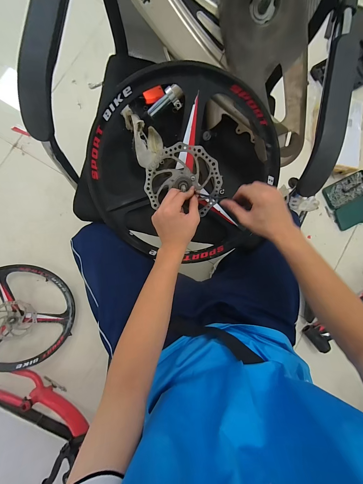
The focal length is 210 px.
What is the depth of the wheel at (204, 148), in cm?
44.7
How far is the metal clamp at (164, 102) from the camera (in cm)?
46.1
